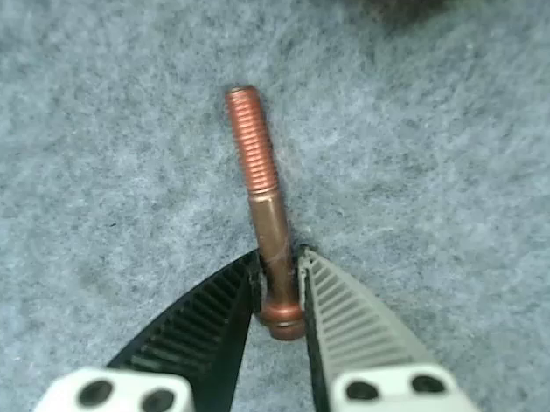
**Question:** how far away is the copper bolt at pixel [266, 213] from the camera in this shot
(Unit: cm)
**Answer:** 11.1cm

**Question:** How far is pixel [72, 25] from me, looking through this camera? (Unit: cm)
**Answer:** 10.4cm

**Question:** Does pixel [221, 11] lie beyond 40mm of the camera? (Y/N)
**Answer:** Y

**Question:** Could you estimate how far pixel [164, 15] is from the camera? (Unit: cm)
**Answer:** 10.1cm

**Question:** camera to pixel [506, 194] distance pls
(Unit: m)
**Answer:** 0.111m

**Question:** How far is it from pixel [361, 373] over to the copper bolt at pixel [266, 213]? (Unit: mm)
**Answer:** 51mm

